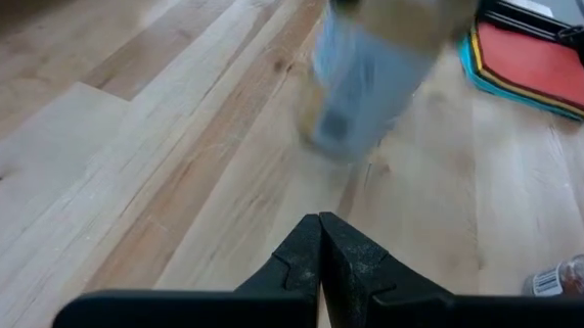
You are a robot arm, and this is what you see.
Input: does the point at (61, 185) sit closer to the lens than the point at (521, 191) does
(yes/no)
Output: yes
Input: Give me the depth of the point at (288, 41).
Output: 33.2 centimeters
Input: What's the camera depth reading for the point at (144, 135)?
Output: 22.5 centimeters
